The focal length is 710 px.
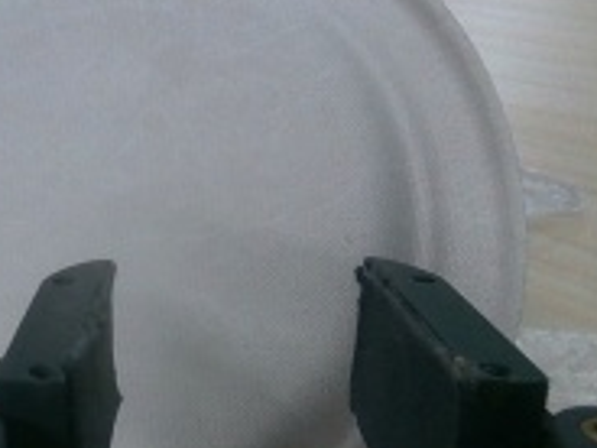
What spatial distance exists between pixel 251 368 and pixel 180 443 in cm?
2.0

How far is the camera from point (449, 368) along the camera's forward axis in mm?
77

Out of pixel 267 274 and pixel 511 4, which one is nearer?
pixel 267 274

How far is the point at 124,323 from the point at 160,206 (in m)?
0.026

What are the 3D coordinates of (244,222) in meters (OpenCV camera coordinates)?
(-0.011, 0.000, 0.144)

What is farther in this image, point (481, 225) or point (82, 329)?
point (481, 225)

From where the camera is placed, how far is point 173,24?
15.5 cm

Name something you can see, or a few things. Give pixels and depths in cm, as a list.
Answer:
- plate (150, 248): 14.3 cm

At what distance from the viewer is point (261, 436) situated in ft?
0.441

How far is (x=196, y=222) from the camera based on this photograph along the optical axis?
144mm

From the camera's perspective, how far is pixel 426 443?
81 millimetres

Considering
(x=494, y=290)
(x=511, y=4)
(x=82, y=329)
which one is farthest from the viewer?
(x=511, y=4)

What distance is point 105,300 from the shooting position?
90mm

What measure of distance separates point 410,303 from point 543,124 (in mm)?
173

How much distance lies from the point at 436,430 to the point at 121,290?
78mm

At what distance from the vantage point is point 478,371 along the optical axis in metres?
0.075

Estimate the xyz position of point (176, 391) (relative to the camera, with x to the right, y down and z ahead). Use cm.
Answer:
(-2.4, 3.3, 13.5)

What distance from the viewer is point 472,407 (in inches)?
2.94
